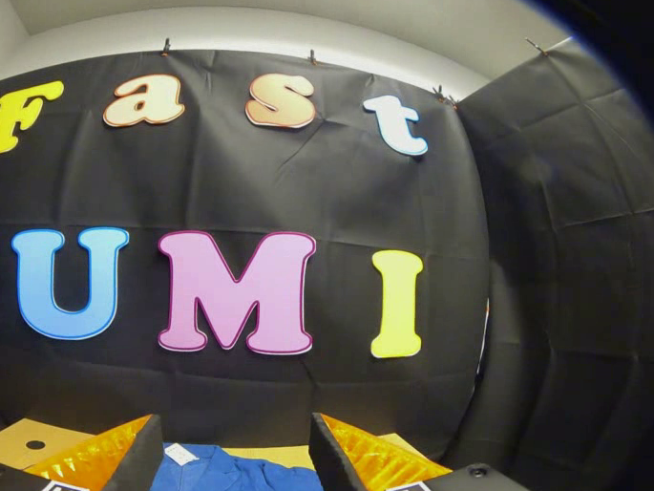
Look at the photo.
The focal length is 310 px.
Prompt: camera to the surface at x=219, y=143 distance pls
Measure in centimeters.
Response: About 73 cm.

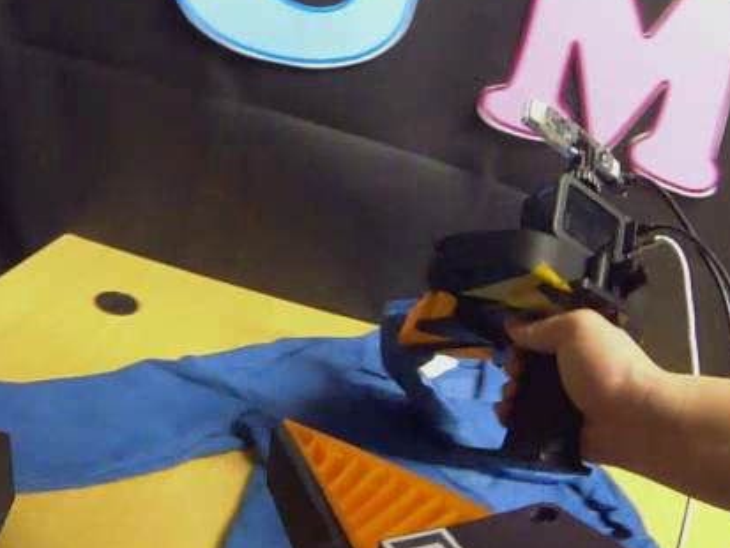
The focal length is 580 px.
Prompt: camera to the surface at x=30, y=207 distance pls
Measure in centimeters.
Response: About 67 cm.

